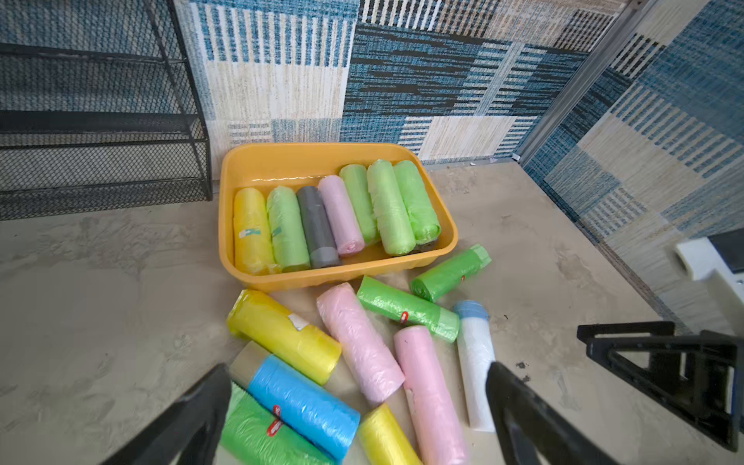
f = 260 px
Counting only the direction the gripper points, the pink roll at pixel (438, 427) is ahead of the jaw tips by 3.7 inches.
The bright green roll at pixel (285, 220) is located 12.3 inches from the end effector's fingertips.
Seen from the wrist camera, the pink roll at pixel (438, 427) sits off the gripper axis vertically, at 8.6 inches down.
Relative to the gripper, the pink roll at pixel (438, 427) is on the right.
